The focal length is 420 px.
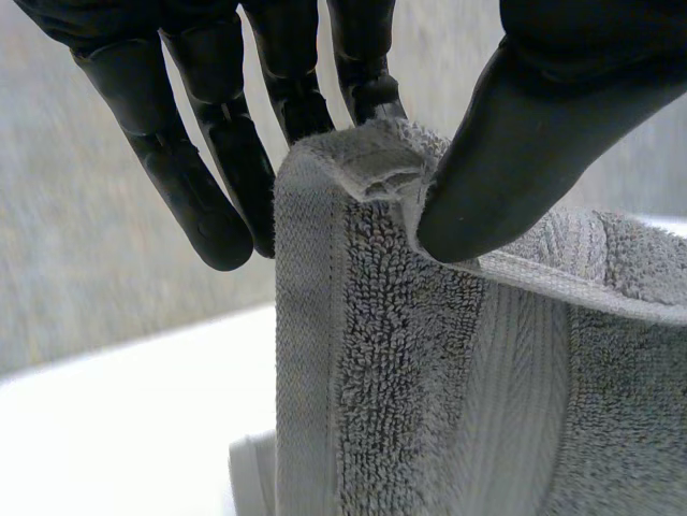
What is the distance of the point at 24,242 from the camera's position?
552 millimetres

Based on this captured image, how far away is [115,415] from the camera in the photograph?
43.3cm

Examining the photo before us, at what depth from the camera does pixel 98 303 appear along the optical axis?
1.963ft

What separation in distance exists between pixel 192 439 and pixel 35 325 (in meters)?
0.353

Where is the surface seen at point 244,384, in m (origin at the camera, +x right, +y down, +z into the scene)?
(-0.109, 0.133, 0.458)

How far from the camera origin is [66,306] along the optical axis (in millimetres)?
583

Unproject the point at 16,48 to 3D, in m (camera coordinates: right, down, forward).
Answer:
(-0.403, -0.261, 0.515)

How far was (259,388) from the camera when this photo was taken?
0.447 meters

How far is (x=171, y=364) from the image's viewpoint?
1.744ft

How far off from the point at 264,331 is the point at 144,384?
0.165m

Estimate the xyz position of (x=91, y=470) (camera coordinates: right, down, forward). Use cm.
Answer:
(-21.7, 17.9, 35.9)

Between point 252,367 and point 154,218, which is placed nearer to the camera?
point 252,367

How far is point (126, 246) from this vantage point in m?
0.600

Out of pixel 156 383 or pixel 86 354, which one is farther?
pixel 86 354

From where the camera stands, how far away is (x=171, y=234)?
0.621 metres

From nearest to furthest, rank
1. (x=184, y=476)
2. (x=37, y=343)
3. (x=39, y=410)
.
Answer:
(x=184, y=476), (x=39, y=410), (x=37, y=343)

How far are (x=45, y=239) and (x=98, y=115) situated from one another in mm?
180

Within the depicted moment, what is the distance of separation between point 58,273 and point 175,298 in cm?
15.6

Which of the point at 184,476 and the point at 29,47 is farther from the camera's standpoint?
the point at 29,47

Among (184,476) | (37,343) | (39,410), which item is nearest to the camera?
(184,476)

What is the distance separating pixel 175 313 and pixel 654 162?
1.139 metres

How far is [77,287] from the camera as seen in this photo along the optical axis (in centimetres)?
58.5

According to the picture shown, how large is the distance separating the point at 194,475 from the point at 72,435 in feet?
0.537
